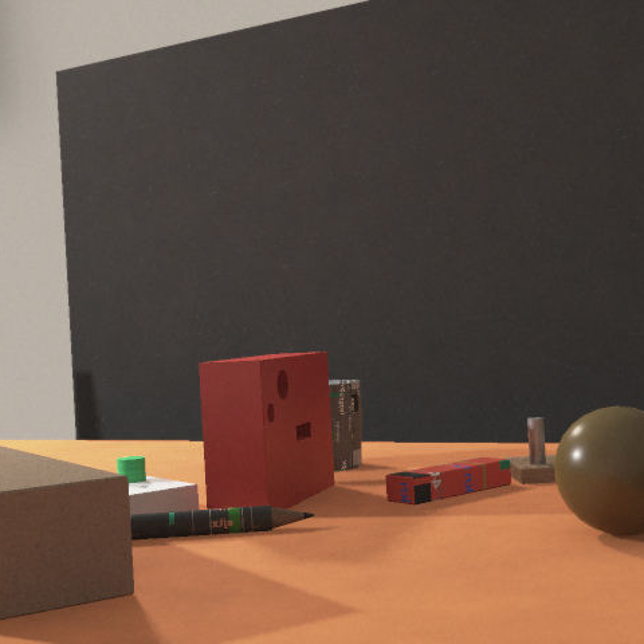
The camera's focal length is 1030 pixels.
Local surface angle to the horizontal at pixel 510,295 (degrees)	90
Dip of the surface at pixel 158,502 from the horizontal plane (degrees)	90
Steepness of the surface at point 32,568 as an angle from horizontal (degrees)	90
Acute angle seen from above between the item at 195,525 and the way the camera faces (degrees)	84
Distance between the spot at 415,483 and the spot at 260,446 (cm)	9
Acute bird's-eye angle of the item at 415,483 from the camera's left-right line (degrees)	41
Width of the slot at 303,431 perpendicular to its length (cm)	1
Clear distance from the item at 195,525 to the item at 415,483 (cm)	7
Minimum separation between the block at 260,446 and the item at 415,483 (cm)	5
